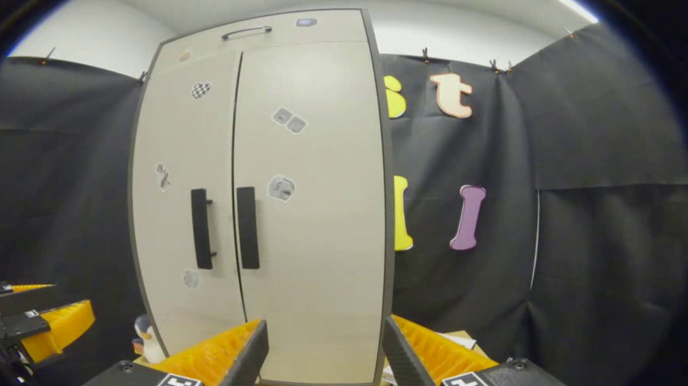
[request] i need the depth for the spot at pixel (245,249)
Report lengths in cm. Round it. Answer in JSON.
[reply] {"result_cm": 39}
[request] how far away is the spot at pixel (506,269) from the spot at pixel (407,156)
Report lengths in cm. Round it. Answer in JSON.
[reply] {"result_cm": 73}
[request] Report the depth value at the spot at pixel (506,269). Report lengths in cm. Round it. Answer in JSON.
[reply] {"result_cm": 92}
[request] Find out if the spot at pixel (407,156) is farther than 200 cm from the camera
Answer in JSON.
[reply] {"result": false}
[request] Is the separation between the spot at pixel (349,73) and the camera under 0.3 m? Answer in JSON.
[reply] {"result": false}
